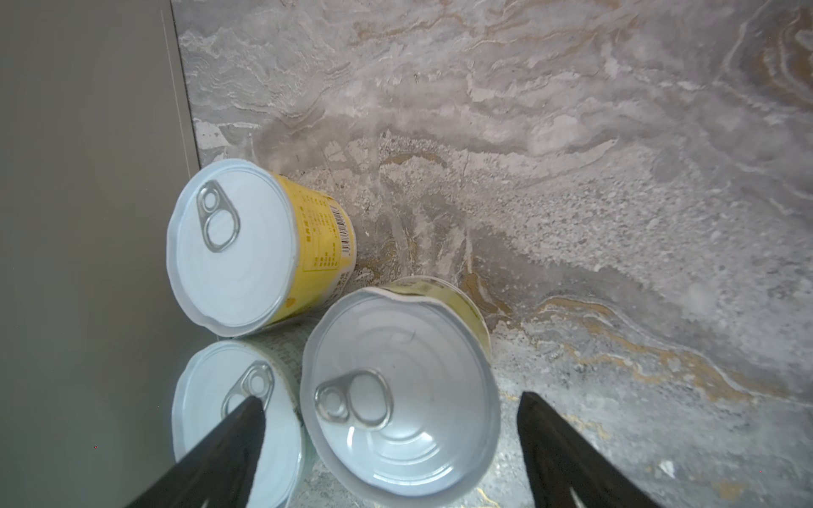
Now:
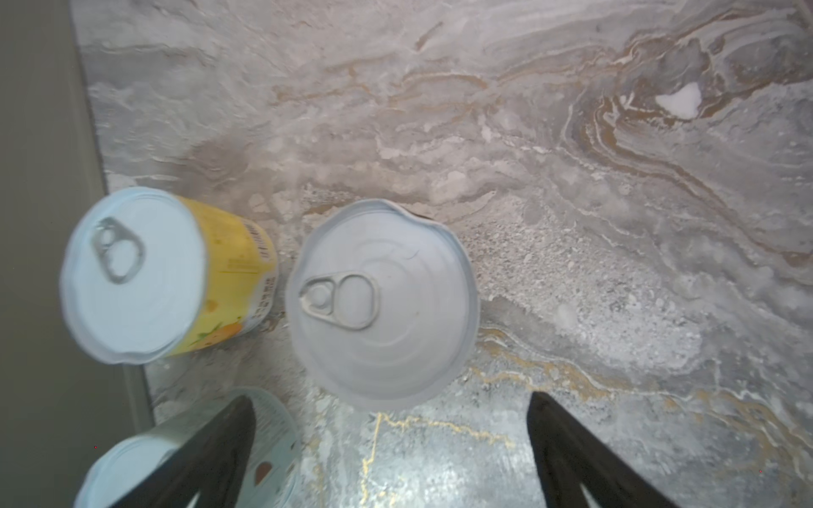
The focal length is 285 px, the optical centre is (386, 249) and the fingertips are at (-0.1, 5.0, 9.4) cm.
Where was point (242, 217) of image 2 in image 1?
[319, 165]
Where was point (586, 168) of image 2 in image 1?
[757, 109]
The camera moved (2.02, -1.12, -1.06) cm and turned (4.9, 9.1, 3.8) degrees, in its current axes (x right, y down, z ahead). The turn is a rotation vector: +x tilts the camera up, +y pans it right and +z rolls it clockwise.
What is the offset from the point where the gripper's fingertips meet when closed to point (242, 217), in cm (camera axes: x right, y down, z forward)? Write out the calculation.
Same point in image 1: (319, 165)
Lens distortion: small
Corrected for the turn = (319, 165) rotated by (-4.9, -9.1, -3.8) degrees = (266, 193)
Shift in x = 266 - 242 = 24 px
Pixels from centre = 266 - 386 = -120 px
Depth = (focal length · move right - pixels from centre · move ahead) / shift = (285 · 2.02 - (-120) · (-1.06)) / 24 = (575.7 - 127.2) / 24 = 448.5 / 24 = 18.7 cm
Right of the camera = (x - centre x) · depth / focal length = (242 - 386) · 18.7 / 285 = -9.4 cm
Down from the camera = (y - centre y) · depth / focal length = (217 - 249) · 18.7 / 285 = -2.1 cm
Offset = (right, down, depth) - fingertips = (-9.4, -2.1, 18.7) - (-0.1, 5.0, 9.4) = (-9.3, -7.1, 9.3) cm
Between the fingers? no
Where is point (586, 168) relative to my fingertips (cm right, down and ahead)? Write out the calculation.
Same point in image 1: (757, 109)
Lens distortion: small
Corrected for the turn = (757, 109) rotated by (-4.9, -9.1, -3.8) degrees = (639, 139)
Shift in x = 639 - 586 = 53 px
Pixels from centre = 639 - 386 = 253 px
Depth = (focal length · move right - pixels from centre · move ahead) / shift = (285 · 2.02 - 253 · (-1.06)) / 53 = (575.7 - (-268.18)) / 53 = 843.88 / 53 = 15.9 cm
Right of the camera ≈ 11.3 cm
Down from the camera ≈ -4.3 cm
Offset = (right, down, depth) - fingertips = (11.3, -4.3, 15.9) - (-0.1, 5.0, 9.4) = (11.4, -9.3, 6.5) cm
Between the fingers? no
